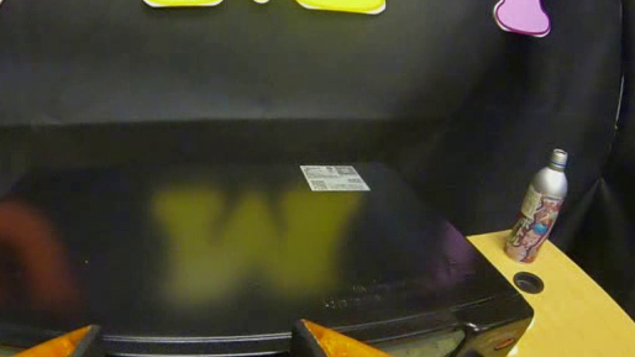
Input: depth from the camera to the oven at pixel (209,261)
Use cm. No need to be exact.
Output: 18 centimeters
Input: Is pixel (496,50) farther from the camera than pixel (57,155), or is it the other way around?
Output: Pixel (496,50)
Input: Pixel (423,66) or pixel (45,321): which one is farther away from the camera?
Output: Pixel (423,66)
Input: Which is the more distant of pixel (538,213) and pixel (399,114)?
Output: Pixel (399,114)
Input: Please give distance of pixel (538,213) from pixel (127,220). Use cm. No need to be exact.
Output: 50 centimeters
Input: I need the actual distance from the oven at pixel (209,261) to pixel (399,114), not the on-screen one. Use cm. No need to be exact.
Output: 44 centimeters
